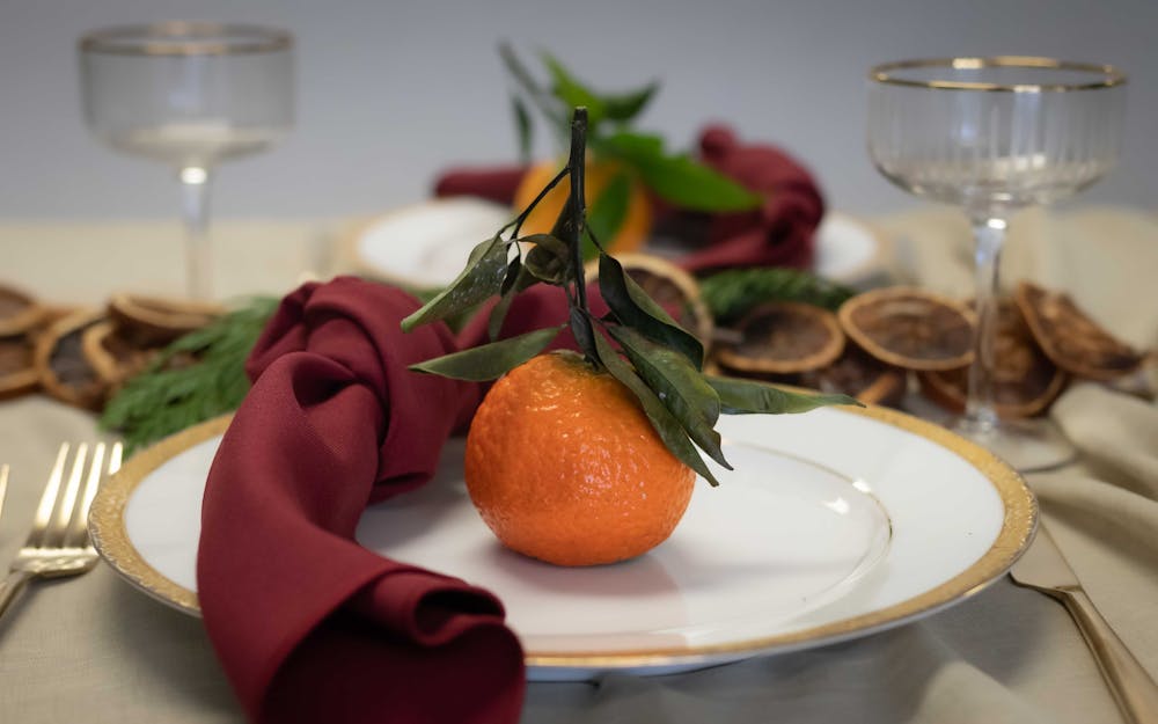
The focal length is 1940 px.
I want to know how far the folded red napkin at [726, 229] is from the camera. In cm, please. A rough figure will do. -> 95 cm
I want to know how far the wine glass at [994, 177] is from the camera. In cm, please. A rough figure will do. -> 73 cm
I want to know how far the surface at [363, 386] is from the camera. In cm, please. A rough figure will do. -> 61 cm
I want to know how far the white ceramic dish at [710, 582] is from the camera. In cm, please. A rough figure will do. -> 57 cm
